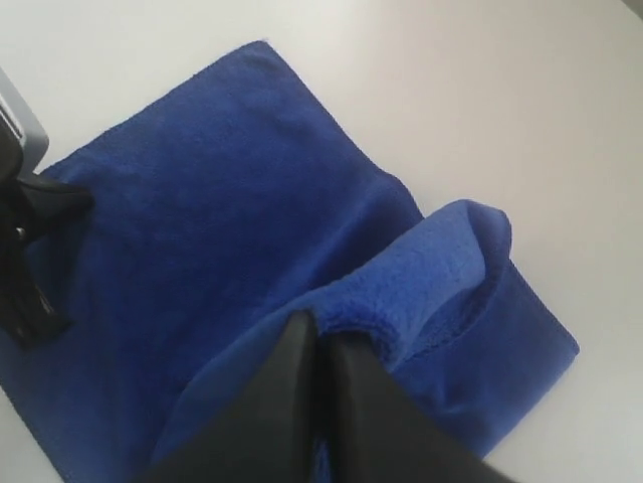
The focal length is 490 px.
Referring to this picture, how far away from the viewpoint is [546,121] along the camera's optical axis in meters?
0.380

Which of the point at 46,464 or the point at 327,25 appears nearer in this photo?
the point at 46,464

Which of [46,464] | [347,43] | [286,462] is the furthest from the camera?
[347,43]

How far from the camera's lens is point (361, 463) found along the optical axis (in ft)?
0.205

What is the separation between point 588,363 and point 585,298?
43mm

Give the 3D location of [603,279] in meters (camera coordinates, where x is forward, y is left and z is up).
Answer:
(0.346, -0.196, -0.039)

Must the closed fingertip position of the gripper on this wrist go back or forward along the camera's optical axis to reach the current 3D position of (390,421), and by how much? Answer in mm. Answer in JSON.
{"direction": "back", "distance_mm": 46}

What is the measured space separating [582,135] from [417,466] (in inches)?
14.90

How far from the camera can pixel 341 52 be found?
1.298 ft

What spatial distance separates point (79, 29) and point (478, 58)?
0.318 m

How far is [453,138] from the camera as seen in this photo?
376mm

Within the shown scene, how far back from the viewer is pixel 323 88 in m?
0.387

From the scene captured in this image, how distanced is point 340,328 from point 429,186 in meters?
0.274

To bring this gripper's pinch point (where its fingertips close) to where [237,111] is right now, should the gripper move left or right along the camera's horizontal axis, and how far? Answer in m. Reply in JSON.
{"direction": "left", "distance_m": 0.062}

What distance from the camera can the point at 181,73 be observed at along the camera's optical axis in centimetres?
38.9

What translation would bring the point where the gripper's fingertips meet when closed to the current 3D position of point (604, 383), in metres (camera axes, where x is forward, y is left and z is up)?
(0.206, -0.186, -0.073)

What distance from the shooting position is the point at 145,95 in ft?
1.259

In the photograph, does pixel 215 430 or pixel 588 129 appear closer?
pixel 215 430

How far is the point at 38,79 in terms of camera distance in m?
0.385

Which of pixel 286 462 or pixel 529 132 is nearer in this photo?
pixel 286 462

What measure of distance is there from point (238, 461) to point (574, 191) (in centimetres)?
36.4

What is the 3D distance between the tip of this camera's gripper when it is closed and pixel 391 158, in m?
0.268

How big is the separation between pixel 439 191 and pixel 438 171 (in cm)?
1.6

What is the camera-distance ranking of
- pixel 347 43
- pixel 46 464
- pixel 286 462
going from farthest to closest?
pixel 347 43 > pixel 46 464 > pixel 286 462

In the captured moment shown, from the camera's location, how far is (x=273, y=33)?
0.400m

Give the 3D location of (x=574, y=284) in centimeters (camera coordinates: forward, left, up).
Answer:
(34.5, -17.5, -4.3)

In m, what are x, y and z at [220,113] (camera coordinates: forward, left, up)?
(0.371, 0.075, 0.081)
